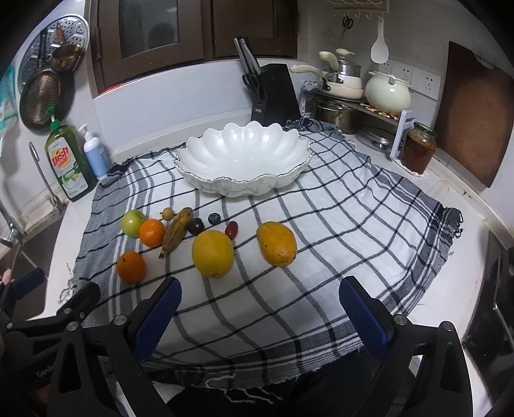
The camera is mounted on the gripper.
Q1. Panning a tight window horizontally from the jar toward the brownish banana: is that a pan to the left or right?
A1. left

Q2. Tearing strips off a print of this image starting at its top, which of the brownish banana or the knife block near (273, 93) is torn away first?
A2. the knife block

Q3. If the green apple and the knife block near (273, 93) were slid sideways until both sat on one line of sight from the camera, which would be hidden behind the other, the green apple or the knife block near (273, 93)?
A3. the knife block

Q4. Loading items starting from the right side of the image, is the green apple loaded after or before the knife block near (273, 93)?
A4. after

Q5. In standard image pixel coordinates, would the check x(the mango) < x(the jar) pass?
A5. yes

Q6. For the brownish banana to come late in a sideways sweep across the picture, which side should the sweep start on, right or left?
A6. right

